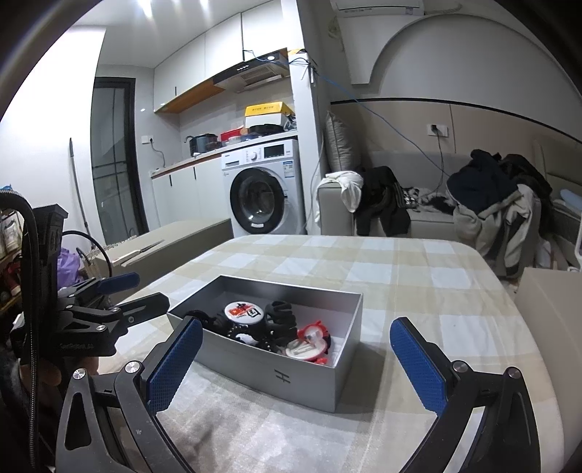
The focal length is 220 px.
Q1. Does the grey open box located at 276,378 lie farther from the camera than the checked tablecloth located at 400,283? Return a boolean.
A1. false

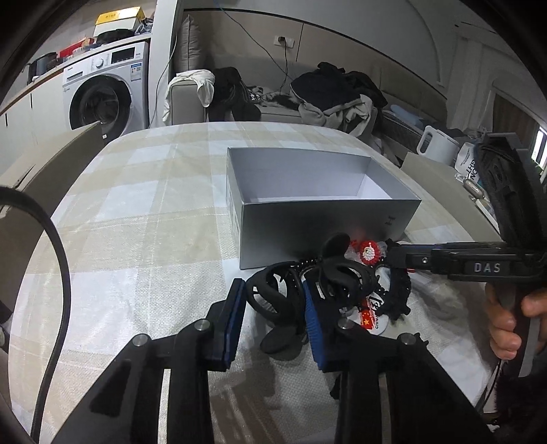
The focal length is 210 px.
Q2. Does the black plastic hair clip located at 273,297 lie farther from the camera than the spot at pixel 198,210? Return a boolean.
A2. false

